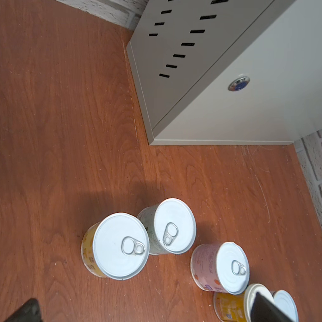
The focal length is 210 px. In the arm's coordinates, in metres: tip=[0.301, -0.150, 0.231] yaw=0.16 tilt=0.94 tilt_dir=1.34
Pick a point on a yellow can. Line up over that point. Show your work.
Yellow can: pixel (117, 248)
Where the gripper would land: (64, 288)
Error right in the picture ~ 0.047 m
Error up in the picture ~ 0.043 m
Picture right, in the arm's axes = (cos(yaw), sin(yaw)) = (cos(0.16), sin(0.16)) = (0.987, 0.159)
Picture up, in the arm's axes = (-sin(yaw), cos(yaw)) = (-0.159, 0.987)
Move = error right * picture right + error up * picture up = 0.047 * (0.987, 0.159) + 0.043 * (-0.159, 0.987) = (0.040, 0.050) m
Target = tip + move = (0.301, -0.150) + (0.040, 0.050) = (0.341, -0.100) m
Distance to move = sqrt(0.040**2 + 0.050**2) = 0.064 m
Lined up to begin with (within 0.02 m)? 0.064 >= 0.02, so no
